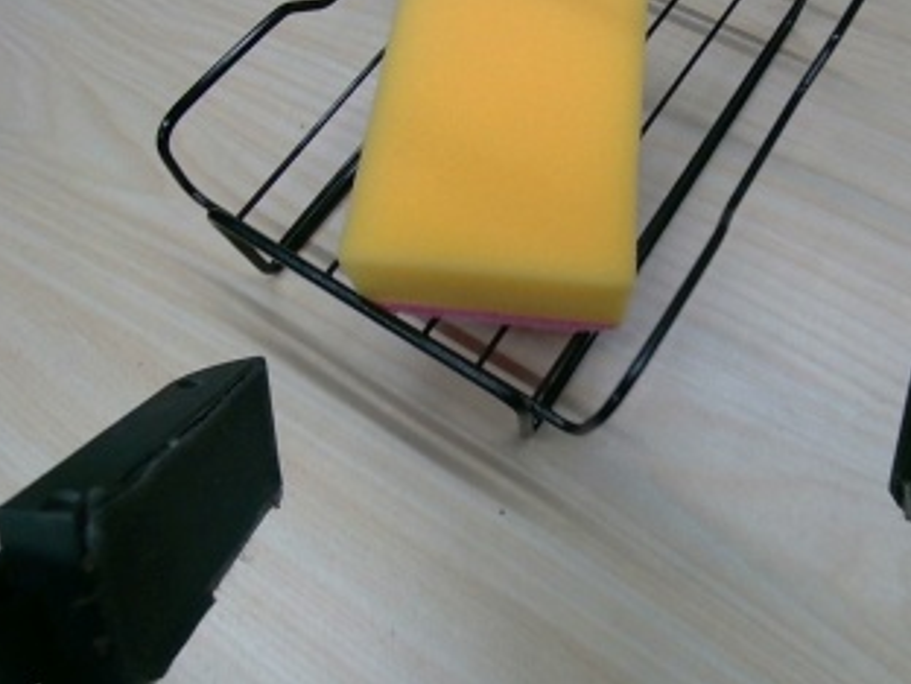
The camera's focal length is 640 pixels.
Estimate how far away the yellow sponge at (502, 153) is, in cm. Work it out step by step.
Real size ≈ 6.7 cm
Endpoints: (367, 148), (636, 159)
Size in the image = √((636 - 367)² + (159 - 148)²) = 269 px
Distance from the camera = focal length × real size / size in the image = 640 × 6.7 / 269 = 15.9 cm
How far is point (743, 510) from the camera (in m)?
0.187
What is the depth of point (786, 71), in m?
0.244
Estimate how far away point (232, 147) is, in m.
0.240
